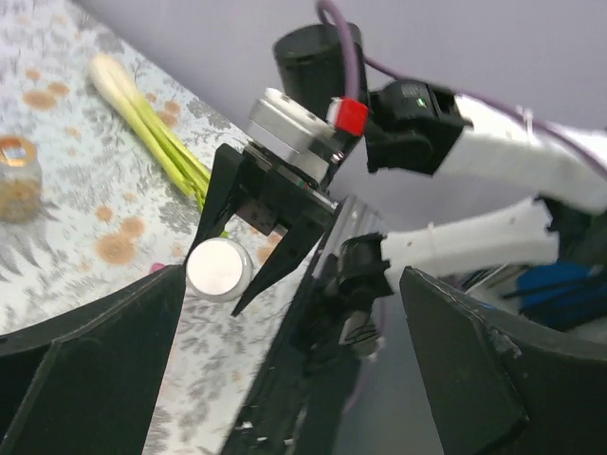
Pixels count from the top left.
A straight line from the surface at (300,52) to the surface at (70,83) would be 477 millimetres long.
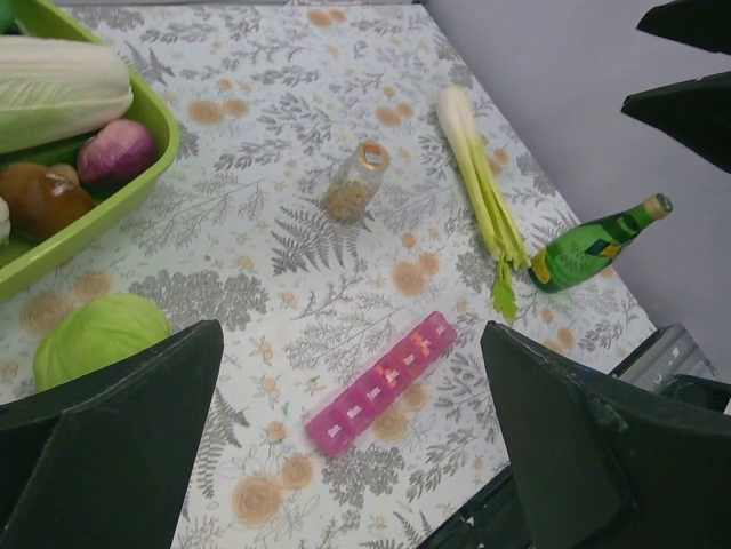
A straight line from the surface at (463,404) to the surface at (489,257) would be 214 millimetres long.
